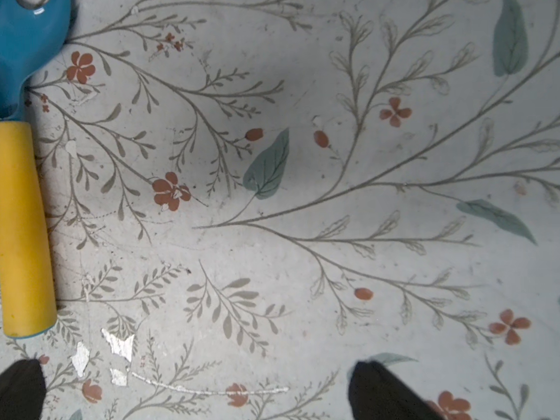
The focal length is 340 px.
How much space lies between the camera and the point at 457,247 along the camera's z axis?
181 mm

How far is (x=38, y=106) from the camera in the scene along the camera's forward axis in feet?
0.513

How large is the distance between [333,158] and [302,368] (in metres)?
0.100

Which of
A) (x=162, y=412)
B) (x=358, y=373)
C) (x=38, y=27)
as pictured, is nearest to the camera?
(x=358, y=373)

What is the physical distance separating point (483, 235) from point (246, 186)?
0.109 m

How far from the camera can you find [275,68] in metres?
0.163

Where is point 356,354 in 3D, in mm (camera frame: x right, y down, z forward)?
(35, 66, 186)

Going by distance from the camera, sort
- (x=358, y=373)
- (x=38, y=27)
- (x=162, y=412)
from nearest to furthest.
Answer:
(x=358, y=373), (x=38, y=27), (x=162, y=412)

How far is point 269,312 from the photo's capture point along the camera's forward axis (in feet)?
0.592

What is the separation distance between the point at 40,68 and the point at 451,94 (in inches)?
7.69

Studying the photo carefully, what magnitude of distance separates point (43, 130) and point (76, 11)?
6.1 centimetres

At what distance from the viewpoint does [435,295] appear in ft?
0.602

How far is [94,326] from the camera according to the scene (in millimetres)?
176

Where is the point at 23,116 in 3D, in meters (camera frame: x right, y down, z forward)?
(-0.135, -0.046, 0.151)

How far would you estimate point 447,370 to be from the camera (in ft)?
0.621

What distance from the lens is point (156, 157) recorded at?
165 mm

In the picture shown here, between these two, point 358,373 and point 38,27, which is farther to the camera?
point 38,27

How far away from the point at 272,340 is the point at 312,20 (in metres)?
0.148

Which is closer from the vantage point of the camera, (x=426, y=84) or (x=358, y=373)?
(x=358, y=373)

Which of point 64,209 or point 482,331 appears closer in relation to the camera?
point 64,209

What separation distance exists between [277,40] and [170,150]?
0.235 ft

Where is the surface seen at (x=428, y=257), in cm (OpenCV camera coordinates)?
(6.6, 2.0, 18.1)

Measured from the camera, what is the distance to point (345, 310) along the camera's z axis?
182 millimetres
